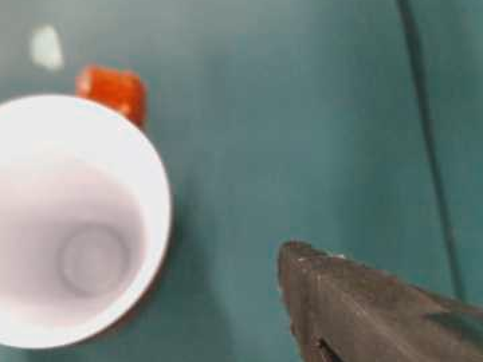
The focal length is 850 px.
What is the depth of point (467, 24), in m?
0.355
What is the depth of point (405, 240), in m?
0.345
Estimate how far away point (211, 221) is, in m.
0.346
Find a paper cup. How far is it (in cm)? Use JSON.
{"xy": [46, 220], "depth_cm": 31.8}
